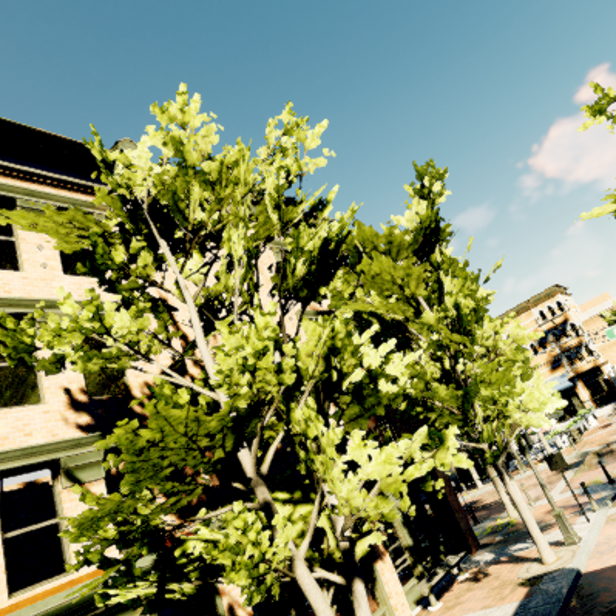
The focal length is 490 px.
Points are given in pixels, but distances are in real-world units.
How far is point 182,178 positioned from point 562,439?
33.2 m

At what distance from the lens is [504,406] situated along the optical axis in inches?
482

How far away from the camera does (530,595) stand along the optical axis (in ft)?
38.2

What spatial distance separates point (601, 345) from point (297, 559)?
50.6m

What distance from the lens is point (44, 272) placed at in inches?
448

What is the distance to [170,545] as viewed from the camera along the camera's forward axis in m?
10.2

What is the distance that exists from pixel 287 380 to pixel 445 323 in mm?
7916

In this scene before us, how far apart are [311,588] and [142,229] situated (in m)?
7.02

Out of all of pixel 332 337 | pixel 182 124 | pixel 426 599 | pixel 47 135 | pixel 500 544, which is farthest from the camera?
pixel 500 544

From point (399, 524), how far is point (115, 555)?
29.5 feet

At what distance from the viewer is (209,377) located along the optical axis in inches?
329

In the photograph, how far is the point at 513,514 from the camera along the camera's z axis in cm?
2008

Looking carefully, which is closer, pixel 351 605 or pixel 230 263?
pixel 230 263

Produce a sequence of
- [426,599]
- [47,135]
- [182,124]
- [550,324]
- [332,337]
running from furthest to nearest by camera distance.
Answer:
1. [550,324]
2. [426,599]
3. [47,135]
4. [182,124]
5. [332,337]

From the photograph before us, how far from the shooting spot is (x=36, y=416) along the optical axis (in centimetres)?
986

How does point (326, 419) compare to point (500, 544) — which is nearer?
point (326, 419)

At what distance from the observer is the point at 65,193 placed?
12861 millimetres

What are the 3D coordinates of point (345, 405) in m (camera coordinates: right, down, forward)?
(0.63, 1.54, 8.21)

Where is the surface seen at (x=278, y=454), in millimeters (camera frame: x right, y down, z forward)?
(-726, 3833, 13734)

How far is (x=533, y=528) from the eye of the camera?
43.4ft

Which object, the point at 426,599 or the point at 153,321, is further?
the point at 426,599

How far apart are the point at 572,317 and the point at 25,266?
48963 mm

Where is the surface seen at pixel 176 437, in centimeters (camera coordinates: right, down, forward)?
(-154, 151, 620)
